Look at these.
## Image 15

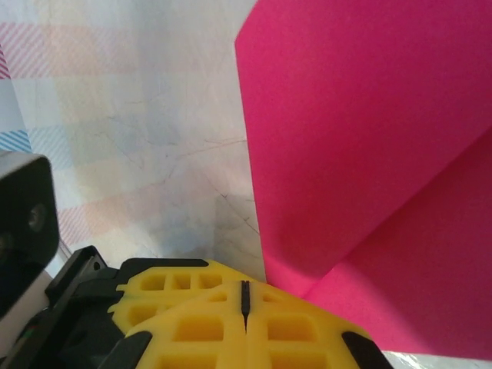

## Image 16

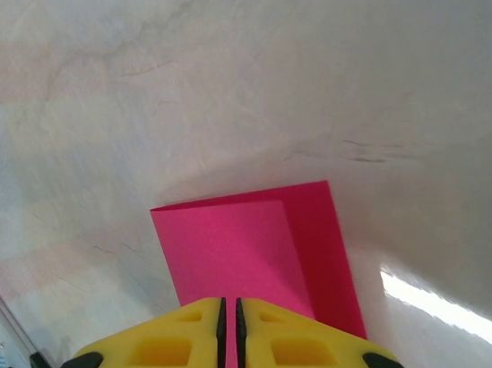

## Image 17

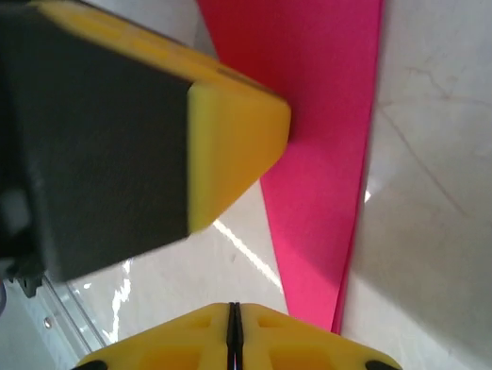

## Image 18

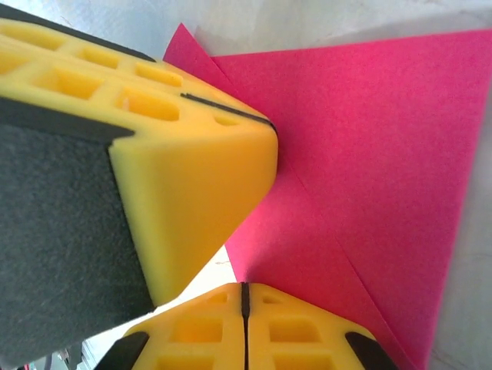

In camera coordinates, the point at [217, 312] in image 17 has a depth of 3 inches.
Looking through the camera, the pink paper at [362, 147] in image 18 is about 2 inches away.
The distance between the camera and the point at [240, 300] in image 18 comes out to 3 inches.
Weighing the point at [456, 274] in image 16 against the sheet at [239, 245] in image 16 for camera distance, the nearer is the point at [456, 274] in image 16.
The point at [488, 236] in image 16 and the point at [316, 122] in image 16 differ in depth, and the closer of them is the point at [488, 236] in image 16.
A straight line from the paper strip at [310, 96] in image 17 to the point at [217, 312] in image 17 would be 2 inches long.
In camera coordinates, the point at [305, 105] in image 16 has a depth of 4 inches.
